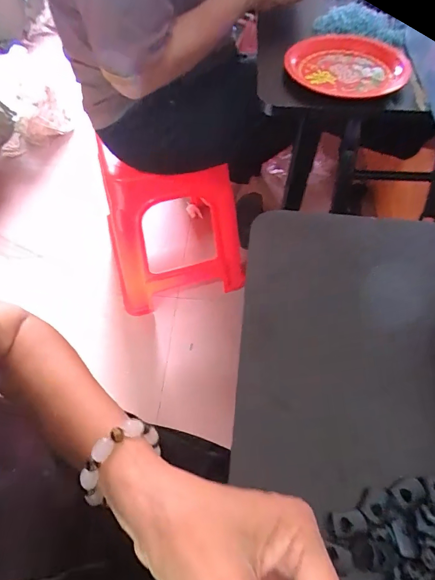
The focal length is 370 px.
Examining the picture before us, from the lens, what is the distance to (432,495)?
0.240 m

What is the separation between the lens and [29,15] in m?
1.661

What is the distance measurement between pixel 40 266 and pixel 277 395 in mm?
1515

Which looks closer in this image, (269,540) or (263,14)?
(269,540)

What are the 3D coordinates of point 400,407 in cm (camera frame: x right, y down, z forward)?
(18.4, 11.8, 37.5)

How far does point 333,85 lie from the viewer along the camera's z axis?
0.489 meters

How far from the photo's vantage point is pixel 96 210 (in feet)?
5.533

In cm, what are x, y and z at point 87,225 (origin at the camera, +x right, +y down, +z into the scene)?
(-58.1, -29.0, 167.1)

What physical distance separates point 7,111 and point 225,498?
1.696 metres

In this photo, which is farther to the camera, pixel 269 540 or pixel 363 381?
pixel 363 381

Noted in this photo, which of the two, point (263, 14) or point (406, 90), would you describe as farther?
point (263, 14)

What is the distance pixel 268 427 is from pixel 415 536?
166 millimetres

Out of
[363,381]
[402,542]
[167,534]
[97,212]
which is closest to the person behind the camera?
[167,534]

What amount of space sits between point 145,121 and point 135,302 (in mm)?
553

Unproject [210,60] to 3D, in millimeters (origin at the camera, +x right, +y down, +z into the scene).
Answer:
(-11, -353, 573)

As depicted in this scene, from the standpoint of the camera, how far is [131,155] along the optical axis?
74.4cm

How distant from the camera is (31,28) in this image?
5.538 ft

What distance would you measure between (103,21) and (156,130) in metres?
0.200

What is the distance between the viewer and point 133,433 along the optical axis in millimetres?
228

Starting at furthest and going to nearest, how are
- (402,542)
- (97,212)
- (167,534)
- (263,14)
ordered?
(97,212)
(263,14)
(402,542)
(167,534)

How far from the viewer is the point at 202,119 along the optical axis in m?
0.674

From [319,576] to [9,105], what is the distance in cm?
176.8

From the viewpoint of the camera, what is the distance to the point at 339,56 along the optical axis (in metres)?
0.540
